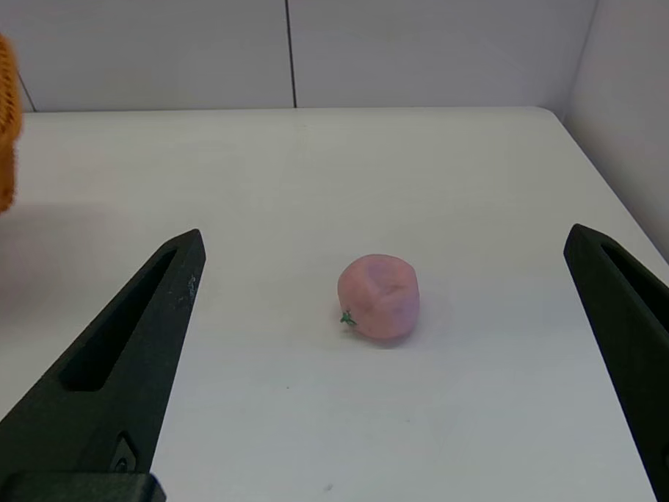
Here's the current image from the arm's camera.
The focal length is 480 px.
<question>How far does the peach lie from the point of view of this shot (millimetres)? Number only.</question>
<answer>372</answer>
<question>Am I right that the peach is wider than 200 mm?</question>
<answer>No.</answer>
